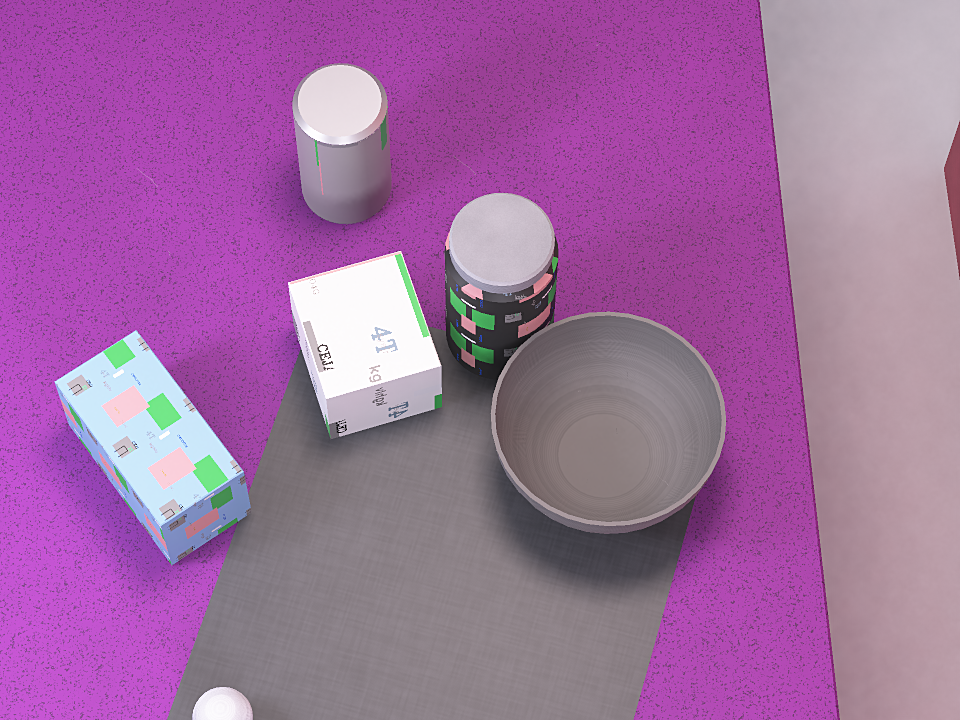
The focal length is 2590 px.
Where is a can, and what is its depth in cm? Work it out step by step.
Location: (343, 142)
Edges: (297, 148), (388, 138)
Span in the image = √((388 − 297)² + (148 − 138)²) = 92 px
Actual span ≈ 6.5 cm
Depth = focal length × actual span / span in the image = 2590 × 6.5 / 92 = 183.0 cm
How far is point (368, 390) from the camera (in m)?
1.765
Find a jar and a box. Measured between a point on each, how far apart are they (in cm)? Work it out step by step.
Jar: at (498, 280), depth ≈ 170.7 cm
Box: at (154, 447), depth ≈ 173.4 cm
Difference across the image ≈ 25.5 cm
Depth difference = 173.4 − 170.7 = 2.7 cm
Straight-line distance = √(difference across the image² + depth difference²) = √(25.5² + 2.7²) = 25.6 cm
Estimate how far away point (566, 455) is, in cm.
180.8
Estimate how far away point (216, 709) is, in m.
1.690
